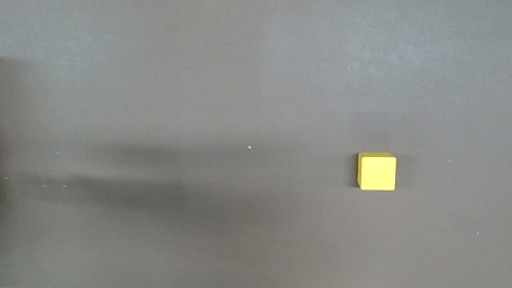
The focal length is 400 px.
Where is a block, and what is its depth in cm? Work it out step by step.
Pixel: (378, 172)
Endpoints: (357, 171), (396, 171)
Span in pixels = 396 - 357 = 39 px
True span ~ 5.6 cm
Depth = focal length * true span / span in pixels = 400 * 5.6 / 39 = 57.4 cm
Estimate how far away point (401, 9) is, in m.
0.574
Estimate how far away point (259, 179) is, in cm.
63.3
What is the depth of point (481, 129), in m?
0.603
